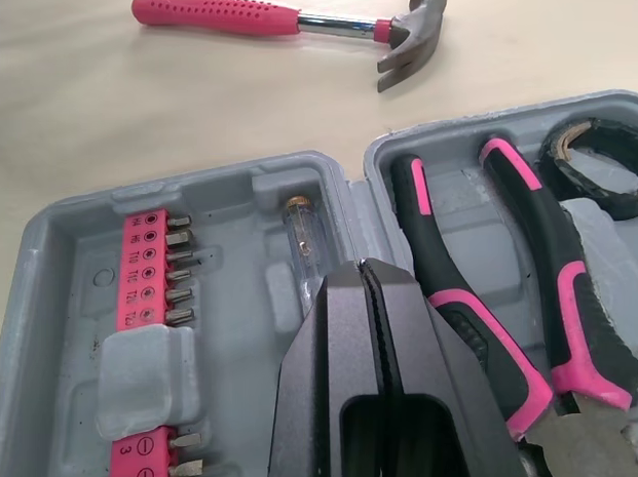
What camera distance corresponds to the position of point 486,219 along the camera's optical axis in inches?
5.99

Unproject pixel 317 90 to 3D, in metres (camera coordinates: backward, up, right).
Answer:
(-0.212, 0.078, 0.000)

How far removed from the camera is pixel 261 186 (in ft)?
0.510

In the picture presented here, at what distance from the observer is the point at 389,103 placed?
0.664 ft

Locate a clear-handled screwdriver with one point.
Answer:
[304, 237]

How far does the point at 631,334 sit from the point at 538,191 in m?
0.053

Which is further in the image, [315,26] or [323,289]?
[315,26]

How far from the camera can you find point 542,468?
105mm

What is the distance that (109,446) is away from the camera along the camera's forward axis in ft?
0.402

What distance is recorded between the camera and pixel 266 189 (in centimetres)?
15.5

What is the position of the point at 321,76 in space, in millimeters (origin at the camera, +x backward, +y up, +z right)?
(-218, 88, 1)

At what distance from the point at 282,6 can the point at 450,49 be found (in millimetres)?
99

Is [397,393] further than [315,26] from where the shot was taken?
No

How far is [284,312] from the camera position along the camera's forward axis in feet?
0.452

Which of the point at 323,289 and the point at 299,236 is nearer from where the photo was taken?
the point at 323,289

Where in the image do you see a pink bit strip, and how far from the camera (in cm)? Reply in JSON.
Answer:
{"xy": [146, 268], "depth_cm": 14.0}

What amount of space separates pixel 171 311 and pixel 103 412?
3.5 cm

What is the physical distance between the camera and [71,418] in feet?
0.421
